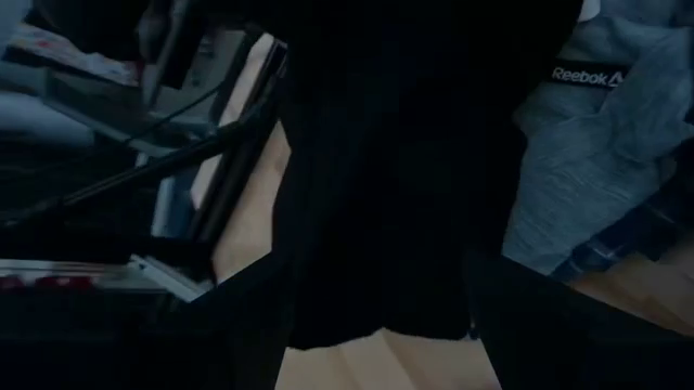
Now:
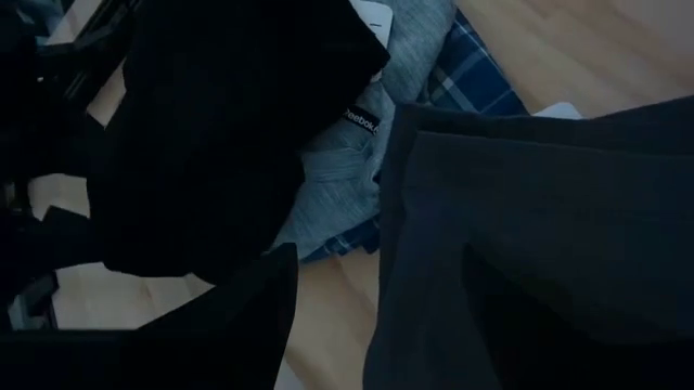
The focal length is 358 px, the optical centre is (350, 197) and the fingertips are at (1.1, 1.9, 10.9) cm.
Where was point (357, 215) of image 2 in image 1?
[622, 199]
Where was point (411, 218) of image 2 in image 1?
out of view
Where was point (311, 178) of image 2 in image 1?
[533, 167]
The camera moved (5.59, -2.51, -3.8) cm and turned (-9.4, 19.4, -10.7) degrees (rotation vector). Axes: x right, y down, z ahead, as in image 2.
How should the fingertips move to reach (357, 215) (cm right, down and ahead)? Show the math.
Match in image 1: (622, 199)
Lens distortion: small
With the camera's turn undone = (622, 199) rotated by (9.4, -19.4, 10.7) degrees = (467, 177)
Disparity in x = 467 − 357 = 110 px
Pixels from centre = 467 − 350 = 117 px
Depth = (focal length × move right − pixels from centre × move ahead) ÷ disparity = (358 × 5.59 − 117 × (-3.8)) ÷ 110 = (2001.22 − (-444.6)) ÷ 110 = 2445.82 ÷ 110 = 22.2 cm
Right of the camera = (x − centre x) × depth ÷ focal length = (357 − 350) × 22.2 ÷ 358 = 0.4 cm
Down from the camera = (y − centre y) × depth ÷ focal length = (215 − 197) × 22.2 ÷ 358 = 1.1 cm
From the fingertips = (right, down, depth) − fingertips = (0.4, 1.1, 22.2) − (1.1, 1.9, 10.9) = (-0.7, -0.8, 11.3) cm
Between the fingers? no
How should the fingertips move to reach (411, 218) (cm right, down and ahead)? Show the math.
Match in image 1: out of view, so can't triangulate
Estimated depth ≈ 16.2 cm
Right of the camera = (x − centre x) × depth ÷ focal length = (411 − 350) × 16.2 ÷ 358 = 2.8 cm
Down from the camera = (y − centre y) × depth ÷ focal length = (218 − 197) × 16.2 ÷ 358 = 1.0 cm
From the fingertips = (right, down, depth) − fingertips = (2.8, 1.0, 16.2) − (1.1, 1.9, 10.9) = (1.7, -0.9, 5.3) cm
Between the fingers? no
